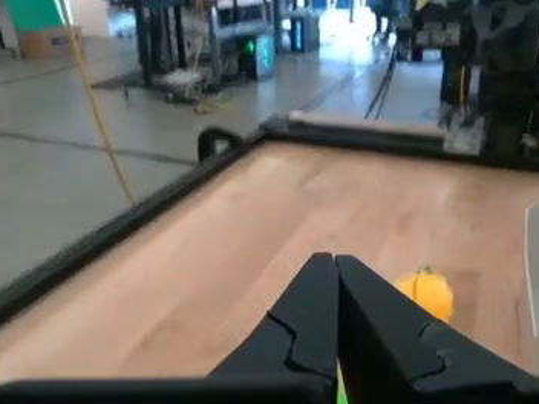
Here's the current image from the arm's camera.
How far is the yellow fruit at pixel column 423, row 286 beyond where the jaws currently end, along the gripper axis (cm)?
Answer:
22.4 cm
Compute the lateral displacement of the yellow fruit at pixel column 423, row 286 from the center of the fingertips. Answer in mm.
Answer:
85 mm right
